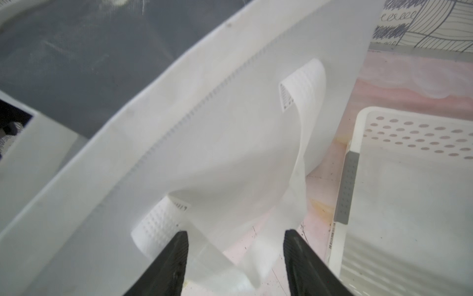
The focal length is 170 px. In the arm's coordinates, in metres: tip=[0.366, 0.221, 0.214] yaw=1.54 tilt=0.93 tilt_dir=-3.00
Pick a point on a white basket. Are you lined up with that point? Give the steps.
White basket: pixel (401, 250)
Spot straight below the gripper: (261, 233)
Offset right in the image ≈ 0.185 m
Offset up in the image ≈ -0.015 m
Image right, in the arm's axes = (cos(yaw), sin(yaw)) = (cos(1.54), sin(1.54)) = (0.031, 1.000)
Image up, in the arm's axes = (-sin(yaw), cos(yaw)) = (-1.000, 0.031)
Move = offset right × image right + offset up × image up = 0.185 × (0.031, 1.000) + (-0.015) × (-1.000, 0.031) = (0.021, 0.185) m
Target = tip + move = (0.366, 0.221) + (0.021, 0.185) = (0.387, 0.406) m
Distance to move = √(0.021² + 0.185²) = 0.186 m
Lined up (within 0.02 m)? 0.186 ≥ 0.02, so no
